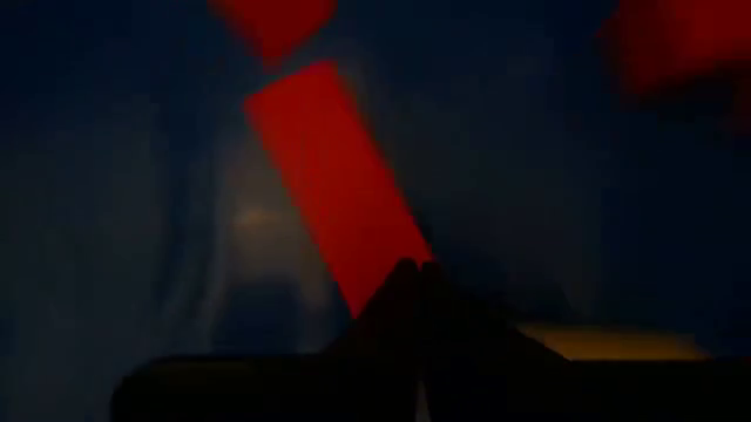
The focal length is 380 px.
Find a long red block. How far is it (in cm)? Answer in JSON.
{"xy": [329, 186], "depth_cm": 11.7}
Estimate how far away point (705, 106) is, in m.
0.12
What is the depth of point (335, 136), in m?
0.12
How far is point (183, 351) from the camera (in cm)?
12.0
